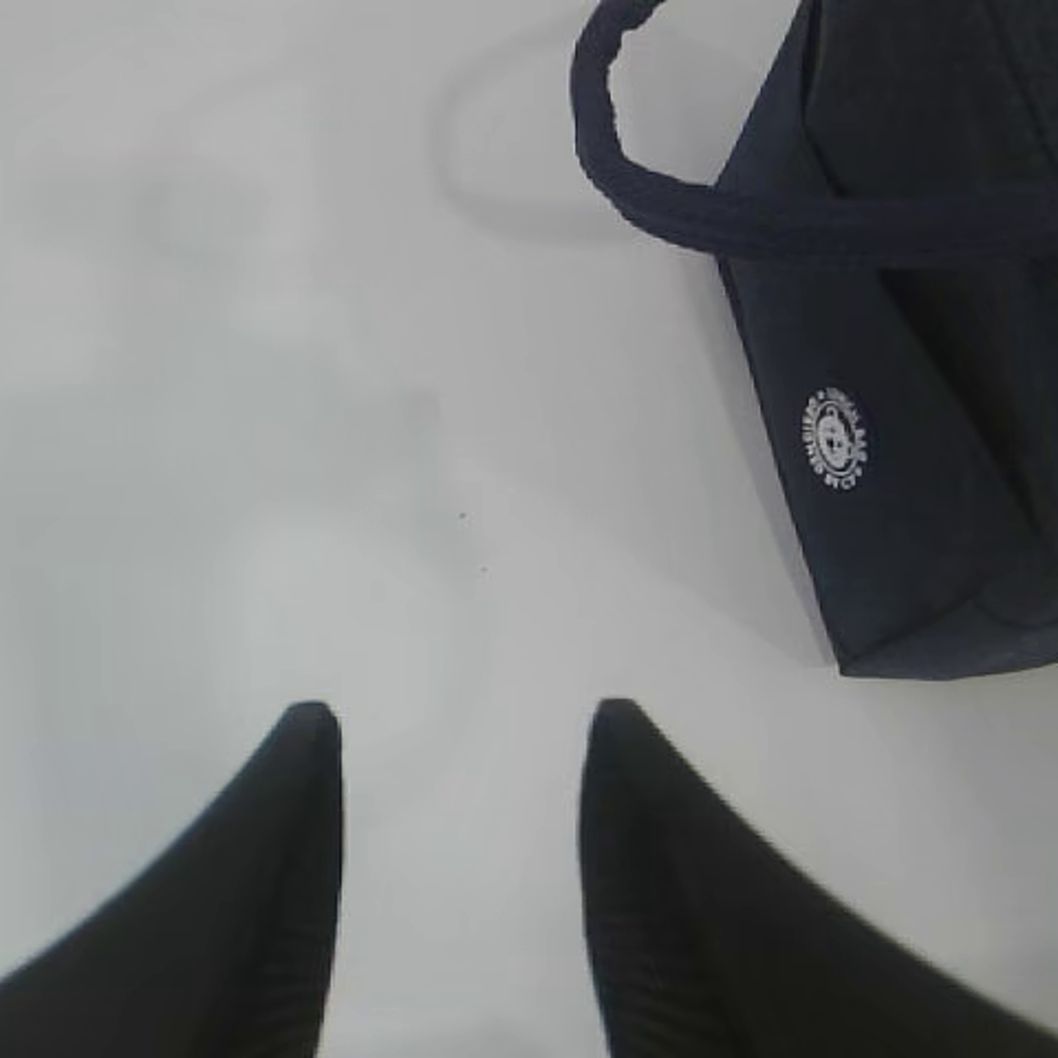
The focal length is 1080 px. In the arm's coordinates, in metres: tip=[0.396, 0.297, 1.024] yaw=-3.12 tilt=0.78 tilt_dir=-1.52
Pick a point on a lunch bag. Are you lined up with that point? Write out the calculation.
Lunch bag: pixel (920, 221)
Where the gripper would land if lowered vertically: (469, 907)
Offset right in the picture ≈ 0.103 m
Offset up in the picture ≈ 0.137 m
Picture right, in the arm's axes = (cos(yaw), sin(yaw)) = (cos(-3.12), sin(-3.12)) = (-1.000, -0.022)
Picture up, in the arm's axes = (-sin(yaw), cos(yaw)) = (0.022, -1.000)
Move = offset right × picture right + offset up × picture up = 0.103 × (-1.000, -0.022) + 0.137 × (0.022, -1.000) = (-0.100, -0.139) m
Target = tip + move = (0.396, 0.297) + (-0.100, -0.139) = (0.296, 0.158) m
Distance to move = √((-0.100)² + (-0.139)²) = 0.171 m
Lined up (within 0.02 m)? 0.171 ≥ 0.02, so no
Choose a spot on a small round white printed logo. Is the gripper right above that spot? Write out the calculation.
Small round white printed logo: pixel (832, 424)
Where the gripper would land if lowered vertically: (469, 907)
Offset right in the picture ≈ 0.120 m
Offset up in the picture ≈ 0.147 m
Picture right, in the arm's axes = (cos(yaw), sin(yaw)) = (cos(-3.12), sin(-3.12)) = (-1.000, -0.022)
Picture up, in the arm's axes = (-sin(yaw), cos(yaw)) = (0.022, -1.000)
Move = offset right × picture right + offset up × picture up = 0.120 × (-1.000, -0.022) + 0.147 × (0.022, -1.000) = (-0.117, -0.150) m
Target = tip + move = (0.396, 0.297) + (-0.117, -0.150) = (0.279, 0.147) m
Distance to move = √((-0.117)² + (-0.150)²) = 0.190 m
Lined up (within 0.02 m)? 0.190 ≥ 0.02, so no
